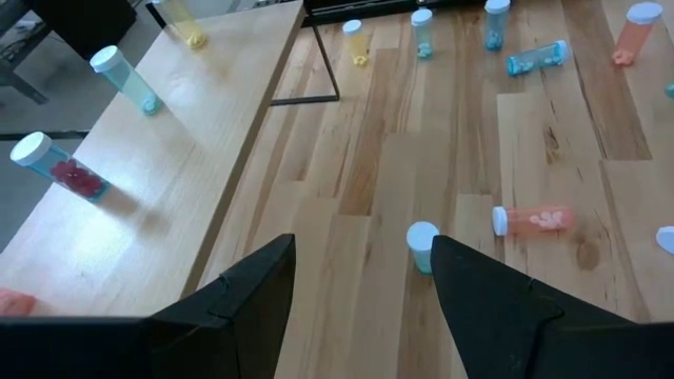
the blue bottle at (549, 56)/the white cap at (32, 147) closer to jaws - The white cap
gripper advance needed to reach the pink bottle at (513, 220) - 18.3 centimeters
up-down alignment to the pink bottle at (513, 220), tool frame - Down: 7.3 centimeters
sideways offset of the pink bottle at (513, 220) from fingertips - Right: 14.6 centimeters
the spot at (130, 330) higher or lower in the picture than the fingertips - Lower
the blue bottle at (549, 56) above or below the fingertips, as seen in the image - Above
